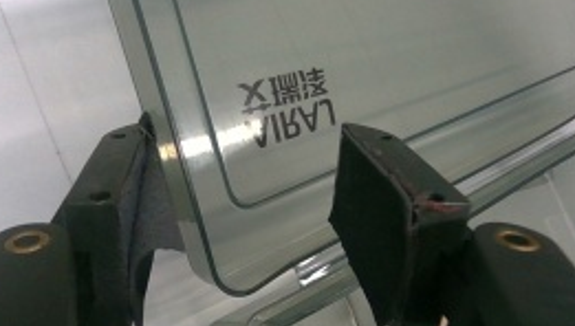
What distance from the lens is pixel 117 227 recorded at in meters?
0.076

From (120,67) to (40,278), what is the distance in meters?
0.099

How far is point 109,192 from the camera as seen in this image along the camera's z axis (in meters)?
0.079

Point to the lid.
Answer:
[395, 29]

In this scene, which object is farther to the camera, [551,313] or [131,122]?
[131,122]

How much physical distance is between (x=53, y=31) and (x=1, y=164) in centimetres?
4.5

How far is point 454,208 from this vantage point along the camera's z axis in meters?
0.083

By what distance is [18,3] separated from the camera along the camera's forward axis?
14.1 cm

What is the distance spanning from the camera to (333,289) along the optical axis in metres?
0.103

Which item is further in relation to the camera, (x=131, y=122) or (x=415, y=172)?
(x=131, y=122)

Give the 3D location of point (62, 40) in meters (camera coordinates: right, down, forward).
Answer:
(-0.070, -0.038, 0.143)

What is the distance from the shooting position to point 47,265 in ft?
0.216

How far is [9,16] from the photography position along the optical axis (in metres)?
0.138

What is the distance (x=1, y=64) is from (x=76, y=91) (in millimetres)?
22

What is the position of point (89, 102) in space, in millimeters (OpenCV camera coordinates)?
(-60, -19, 141)

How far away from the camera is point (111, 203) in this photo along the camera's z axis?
0.245ft

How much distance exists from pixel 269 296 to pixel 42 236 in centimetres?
8.5
